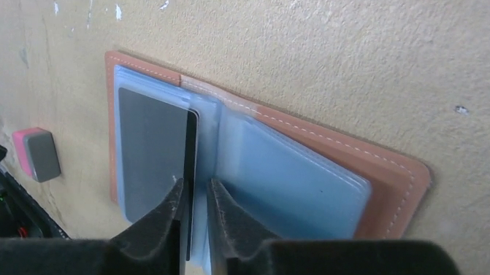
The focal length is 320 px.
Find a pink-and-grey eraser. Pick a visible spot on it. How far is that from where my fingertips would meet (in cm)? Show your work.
Where the fingertips would meet: pixel (198, 183), depth ≈ 15.0 cm
Pink-and-grey eraser: pixel (33, 140), depth ≈ 27.0 cm
Forward = object depth - fingertip depth = 27.0 - 15.0 = 12.0 cm
Right of the fingertips ≈ -14.3 cm
Down from the fingertips ≈ -2.4 cm
Straight-line distance = √(forward² + right² + down²) = √(12.0² + (-14.3)² + (-2.4)²) = 18.8 cm
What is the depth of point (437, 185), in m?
0.091
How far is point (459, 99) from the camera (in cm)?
8.1
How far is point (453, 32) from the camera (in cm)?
7.9
